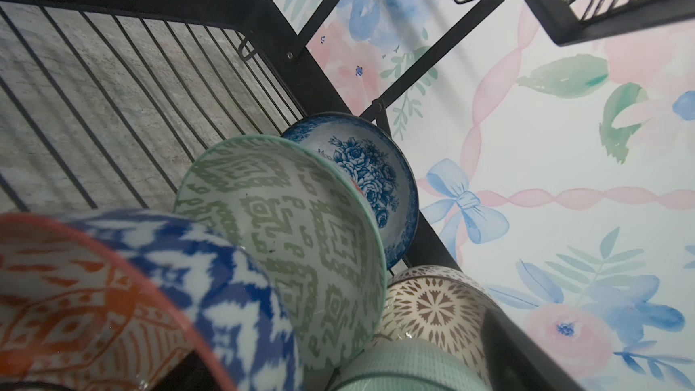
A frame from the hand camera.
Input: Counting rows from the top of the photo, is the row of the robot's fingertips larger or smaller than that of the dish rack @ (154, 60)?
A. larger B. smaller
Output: A.
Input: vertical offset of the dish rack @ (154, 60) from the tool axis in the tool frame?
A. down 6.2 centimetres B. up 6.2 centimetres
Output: B.
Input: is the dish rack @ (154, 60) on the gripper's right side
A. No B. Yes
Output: A.
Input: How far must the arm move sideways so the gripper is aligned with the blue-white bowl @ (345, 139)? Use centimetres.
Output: Left 1.5 centimetres
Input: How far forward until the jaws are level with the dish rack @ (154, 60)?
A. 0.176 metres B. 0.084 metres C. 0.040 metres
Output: A.
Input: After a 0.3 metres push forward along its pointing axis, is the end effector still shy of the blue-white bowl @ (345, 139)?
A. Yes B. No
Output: B.
